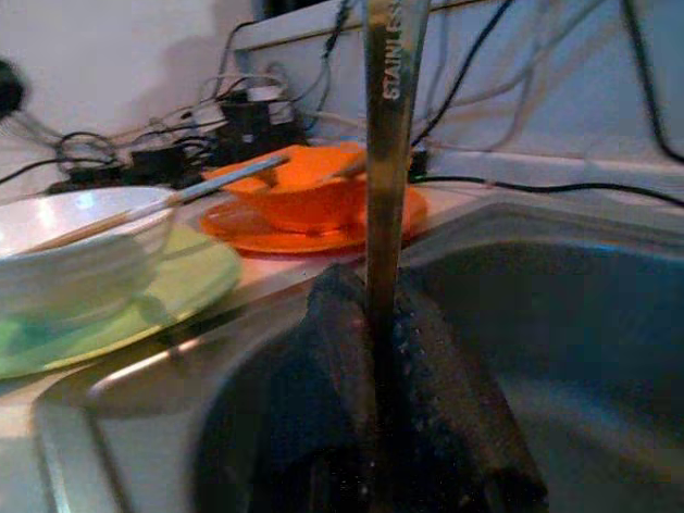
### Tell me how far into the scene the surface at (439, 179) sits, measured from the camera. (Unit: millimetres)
Depth: 520 mm.

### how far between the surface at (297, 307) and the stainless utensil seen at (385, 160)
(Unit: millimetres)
Estimated: 236 mm.

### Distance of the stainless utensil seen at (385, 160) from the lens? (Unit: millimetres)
69 mm from the camera.

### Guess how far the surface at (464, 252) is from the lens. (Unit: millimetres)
It's roughly 365 mm from the lens.

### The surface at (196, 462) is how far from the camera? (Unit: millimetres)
Roughly 192 mm.

